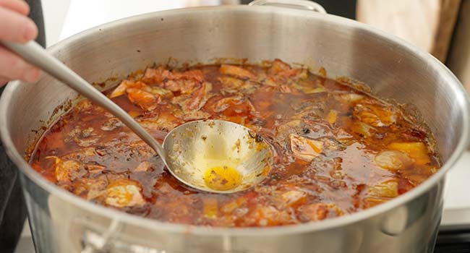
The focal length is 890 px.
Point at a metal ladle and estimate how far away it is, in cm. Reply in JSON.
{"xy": [184, 143], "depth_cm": 73.9}
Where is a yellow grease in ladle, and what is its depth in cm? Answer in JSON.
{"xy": [222, 178], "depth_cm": 71.9}
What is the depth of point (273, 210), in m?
0.654
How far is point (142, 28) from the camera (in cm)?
81.6
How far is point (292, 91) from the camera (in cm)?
82.7
